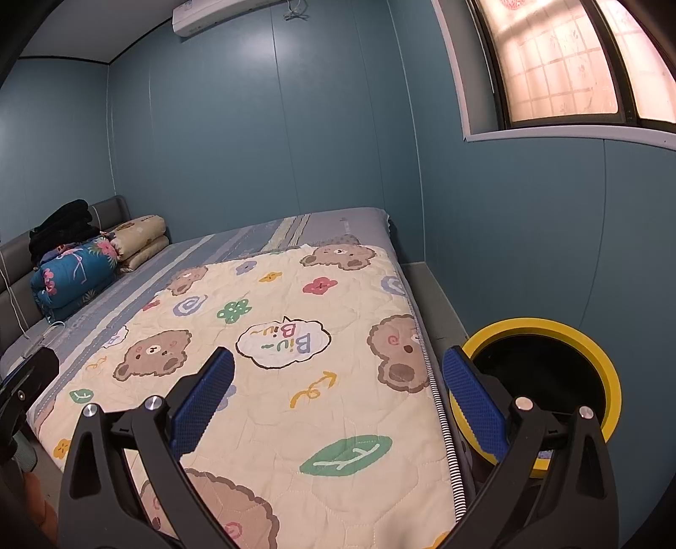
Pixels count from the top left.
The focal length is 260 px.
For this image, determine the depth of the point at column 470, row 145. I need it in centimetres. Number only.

79.5

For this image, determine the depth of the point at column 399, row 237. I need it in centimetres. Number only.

184.4

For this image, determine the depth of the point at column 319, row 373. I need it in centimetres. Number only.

38.5

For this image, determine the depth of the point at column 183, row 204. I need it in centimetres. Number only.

180.7

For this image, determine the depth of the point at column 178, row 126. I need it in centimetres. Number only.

153.0

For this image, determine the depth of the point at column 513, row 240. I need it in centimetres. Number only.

63.8

